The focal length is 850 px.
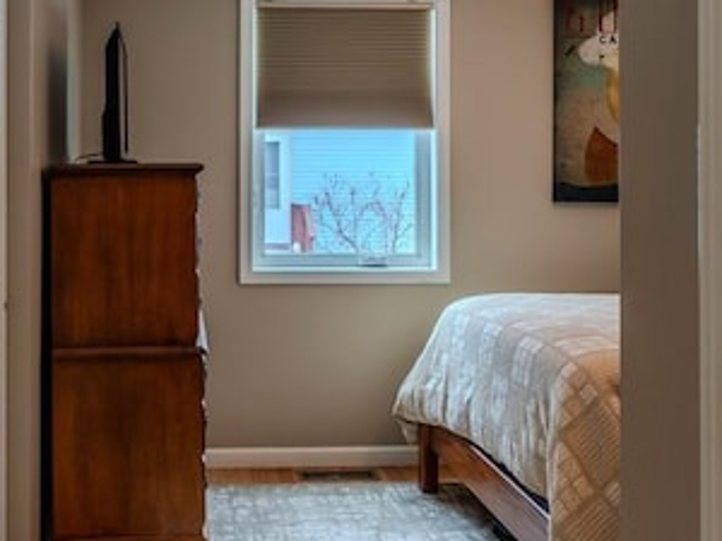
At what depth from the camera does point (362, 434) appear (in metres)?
4.30

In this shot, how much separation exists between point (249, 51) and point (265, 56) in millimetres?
89

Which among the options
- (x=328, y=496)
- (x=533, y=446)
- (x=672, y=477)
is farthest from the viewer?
(x=328, y=496)

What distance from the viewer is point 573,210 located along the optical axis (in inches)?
176

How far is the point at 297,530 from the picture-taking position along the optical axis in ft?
11.1

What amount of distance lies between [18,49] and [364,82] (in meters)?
2.09

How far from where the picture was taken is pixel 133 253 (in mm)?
2751

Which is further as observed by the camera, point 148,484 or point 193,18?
point 193,18

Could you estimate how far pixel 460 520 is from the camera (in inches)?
140

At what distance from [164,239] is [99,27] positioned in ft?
5.59

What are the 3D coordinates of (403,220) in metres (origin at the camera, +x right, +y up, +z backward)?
(0.20, 0.26, -4.37)

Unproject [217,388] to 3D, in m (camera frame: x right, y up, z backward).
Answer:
(-0.71, -0.58, -4.16)

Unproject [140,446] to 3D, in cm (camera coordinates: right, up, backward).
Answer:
(-74, -59, -279)

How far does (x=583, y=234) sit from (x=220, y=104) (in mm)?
1928

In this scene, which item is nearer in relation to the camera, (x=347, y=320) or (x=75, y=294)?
(x=75, y=294)

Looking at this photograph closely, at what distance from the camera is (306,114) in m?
4.16

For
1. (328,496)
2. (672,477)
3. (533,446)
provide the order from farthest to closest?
(328,496) > (533,446) > (672,477)

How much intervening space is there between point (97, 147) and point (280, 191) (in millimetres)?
932

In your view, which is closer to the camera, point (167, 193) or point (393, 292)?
point (167, 193)

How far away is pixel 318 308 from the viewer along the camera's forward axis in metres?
4.23

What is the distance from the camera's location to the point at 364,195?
4322mm

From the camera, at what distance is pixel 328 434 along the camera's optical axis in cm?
427

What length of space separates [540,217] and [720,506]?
138 inches
